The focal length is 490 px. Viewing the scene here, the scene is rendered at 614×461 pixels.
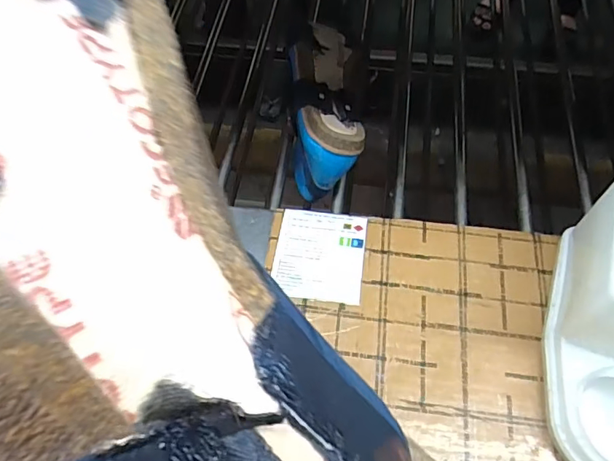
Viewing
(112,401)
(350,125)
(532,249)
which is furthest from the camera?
(350,125)

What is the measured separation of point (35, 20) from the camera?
0.088 meters

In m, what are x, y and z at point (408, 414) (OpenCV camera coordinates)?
(0.074, 0.134, 0.358)

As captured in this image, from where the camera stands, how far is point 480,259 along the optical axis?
0.423m

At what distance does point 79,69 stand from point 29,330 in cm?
4.7

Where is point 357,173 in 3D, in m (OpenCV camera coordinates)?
(0.086, -0.097, 0.842)

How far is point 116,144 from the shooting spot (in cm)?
8.8

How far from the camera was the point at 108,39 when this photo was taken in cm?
9.5

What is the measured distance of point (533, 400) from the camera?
1.186 ft

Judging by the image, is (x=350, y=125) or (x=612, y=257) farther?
(x=350, y=125)

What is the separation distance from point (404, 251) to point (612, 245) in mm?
160

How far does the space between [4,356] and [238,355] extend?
39 millimetres

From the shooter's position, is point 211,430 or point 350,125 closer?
point 211,430

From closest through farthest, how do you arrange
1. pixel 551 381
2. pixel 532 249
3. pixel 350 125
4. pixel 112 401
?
pixel 112 401 → pixel 551 381 → pixel 532 249 → pixel 350 125

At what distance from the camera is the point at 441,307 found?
0.400m

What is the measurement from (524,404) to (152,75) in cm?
35.9

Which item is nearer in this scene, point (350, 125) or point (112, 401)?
point (112, 401)

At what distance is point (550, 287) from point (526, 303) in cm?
2.5

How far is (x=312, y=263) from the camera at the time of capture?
42.2cm

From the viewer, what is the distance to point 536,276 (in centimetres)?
41.2

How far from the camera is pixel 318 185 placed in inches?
19.57

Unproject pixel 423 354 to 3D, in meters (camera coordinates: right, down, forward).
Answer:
(0.090, 0.096, 0.381)
